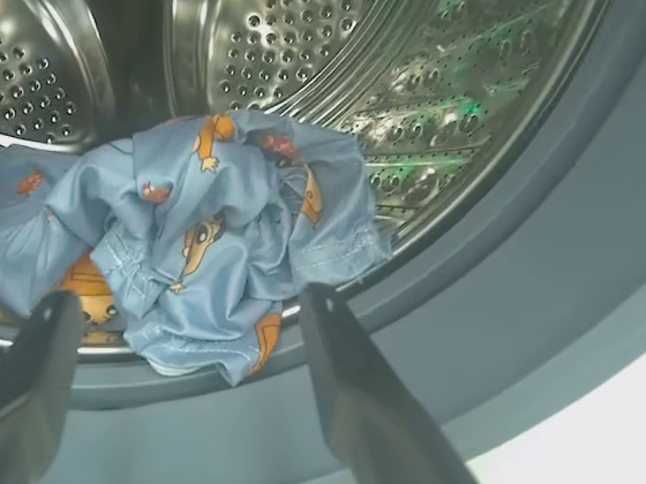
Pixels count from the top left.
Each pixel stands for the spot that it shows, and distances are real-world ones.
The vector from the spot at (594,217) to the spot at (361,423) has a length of 0.13 meters.
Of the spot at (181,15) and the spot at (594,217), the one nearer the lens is the spot at (594,217).
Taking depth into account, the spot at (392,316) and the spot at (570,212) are 0.07 meters apart.
